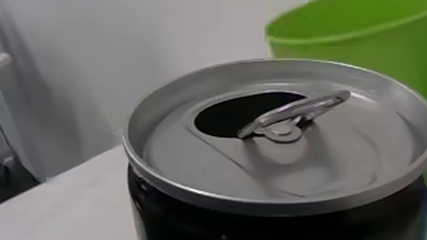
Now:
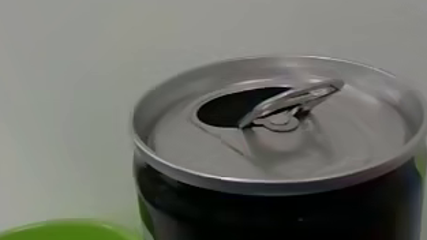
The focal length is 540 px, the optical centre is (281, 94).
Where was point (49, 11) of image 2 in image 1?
out of view
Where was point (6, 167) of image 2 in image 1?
out of view
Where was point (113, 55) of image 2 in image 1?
out of view
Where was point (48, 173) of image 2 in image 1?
out of view
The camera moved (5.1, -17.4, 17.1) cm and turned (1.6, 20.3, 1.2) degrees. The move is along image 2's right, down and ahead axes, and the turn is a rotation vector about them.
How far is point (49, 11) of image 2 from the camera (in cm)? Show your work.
In image 1: out of view, so can't triangulate
Depth by eye ≈ 29.6 cm
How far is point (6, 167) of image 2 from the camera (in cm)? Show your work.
In image 1: out of view, so can't triangulate
Depth by eye ≈ 39.8 cm
